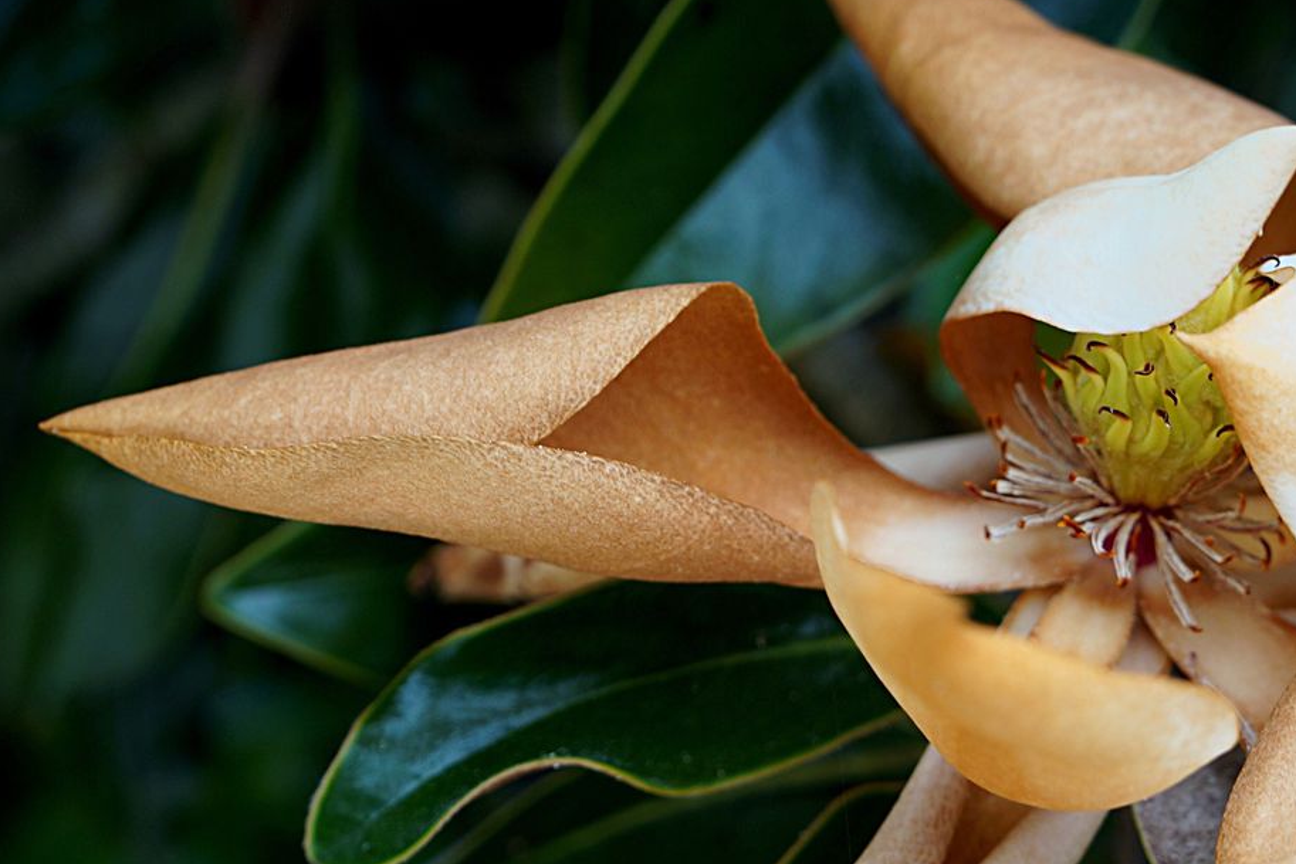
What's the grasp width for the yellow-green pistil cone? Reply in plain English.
It measures about 1.8 centimetres.
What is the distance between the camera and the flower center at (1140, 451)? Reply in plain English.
It's 21.4 centimetres away.
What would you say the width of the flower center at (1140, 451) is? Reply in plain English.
Maybe 2.6 centimetres.
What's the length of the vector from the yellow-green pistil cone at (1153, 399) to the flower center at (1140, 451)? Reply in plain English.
I'd say 0.5 centimetres.
